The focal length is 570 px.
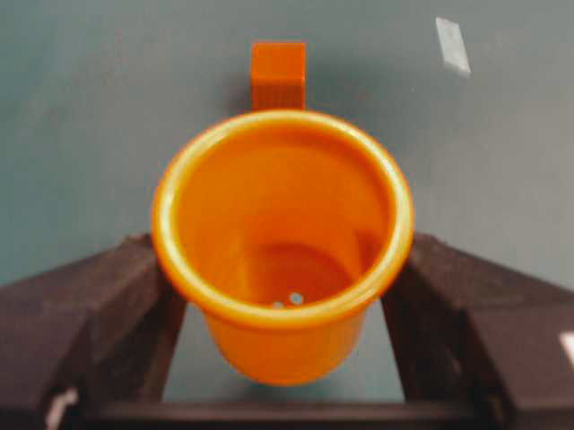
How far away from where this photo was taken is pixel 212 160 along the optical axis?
5.21 inches

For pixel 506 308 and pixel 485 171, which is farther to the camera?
pixel 485 171

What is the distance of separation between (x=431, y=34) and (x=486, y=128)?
0.07 metres

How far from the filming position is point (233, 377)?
0.19 m

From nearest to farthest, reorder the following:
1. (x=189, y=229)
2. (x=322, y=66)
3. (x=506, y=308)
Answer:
(x=506, y=308)
(x=189, y=229)
(x=322, y=66)

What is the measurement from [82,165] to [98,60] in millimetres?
72

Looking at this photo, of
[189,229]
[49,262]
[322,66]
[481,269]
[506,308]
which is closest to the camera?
[506,308]

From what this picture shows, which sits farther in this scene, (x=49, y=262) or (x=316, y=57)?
(x=316, y=57)

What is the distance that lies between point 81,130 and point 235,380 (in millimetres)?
144

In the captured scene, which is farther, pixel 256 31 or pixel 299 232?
pixel 256 31

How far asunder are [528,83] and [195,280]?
22.9 cm

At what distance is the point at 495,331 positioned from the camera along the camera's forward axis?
0.08 meters

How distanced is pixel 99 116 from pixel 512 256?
0.19 m

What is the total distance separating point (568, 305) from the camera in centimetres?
8.0

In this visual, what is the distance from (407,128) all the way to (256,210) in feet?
0.43

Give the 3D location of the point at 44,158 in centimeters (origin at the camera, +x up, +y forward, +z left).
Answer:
(2.4, 25.5, 10.4)

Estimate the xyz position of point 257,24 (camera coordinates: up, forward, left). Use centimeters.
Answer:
(10.1, 31.0, 1.0)

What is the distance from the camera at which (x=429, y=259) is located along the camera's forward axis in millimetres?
112

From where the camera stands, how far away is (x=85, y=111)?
10.74 inches

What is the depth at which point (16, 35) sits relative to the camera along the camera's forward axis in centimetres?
31.1

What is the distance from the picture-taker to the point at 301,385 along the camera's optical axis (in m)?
0.19

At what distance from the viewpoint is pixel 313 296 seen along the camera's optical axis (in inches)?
6.44

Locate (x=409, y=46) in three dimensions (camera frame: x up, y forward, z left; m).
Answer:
(0.086, 0.295, -0.069)
